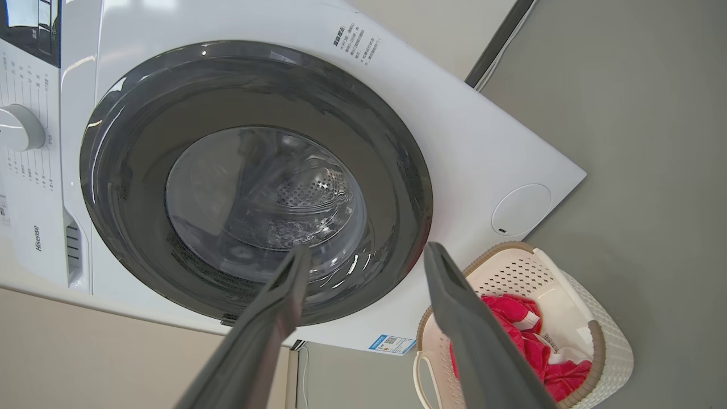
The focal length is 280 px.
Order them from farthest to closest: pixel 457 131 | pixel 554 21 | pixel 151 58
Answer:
pixel 554 21, pixel 457 131, pixel 151 58

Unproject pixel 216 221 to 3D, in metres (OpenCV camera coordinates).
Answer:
(-0.260, -0.009, 0.486)

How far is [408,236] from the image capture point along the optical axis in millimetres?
475

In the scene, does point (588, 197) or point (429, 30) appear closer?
point (588, 197)

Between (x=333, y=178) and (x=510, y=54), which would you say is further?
(x=510, y=54)

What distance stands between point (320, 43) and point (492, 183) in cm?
34.1

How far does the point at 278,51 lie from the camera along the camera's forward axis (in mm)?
306

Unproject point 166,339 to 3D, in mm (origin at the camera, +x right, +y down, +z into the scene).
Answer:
(-1022, 582, 1412)

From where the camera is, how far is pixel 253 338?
0.068 metres

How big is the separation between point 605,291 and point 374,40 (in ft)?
1.598

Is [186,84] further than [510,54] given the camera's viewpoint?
No

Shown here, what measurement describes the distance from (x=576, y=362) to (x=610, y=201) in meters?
0.264

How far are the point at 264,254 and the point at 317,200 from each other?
0.510 feet

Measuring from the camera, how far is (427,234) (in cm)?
48.1

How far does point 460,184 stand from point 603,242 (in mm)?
245

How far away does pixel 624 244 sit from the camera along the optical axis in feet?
1.354

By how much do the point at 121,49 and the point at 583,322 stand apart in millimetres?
708

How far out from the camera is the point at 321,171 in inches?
18.79

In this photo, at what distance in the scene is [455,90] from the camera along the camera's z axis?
0.379 meters

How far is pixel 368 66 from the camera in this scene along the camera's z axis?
34.9 centimetres

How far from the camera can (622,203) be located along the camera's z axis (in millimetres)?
431

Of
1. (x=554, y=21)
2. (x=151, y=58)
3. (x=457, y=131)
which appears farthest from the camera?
(x=554, y=21)

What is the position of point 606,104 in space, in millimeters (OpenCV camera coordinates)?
(450, -227, 504)
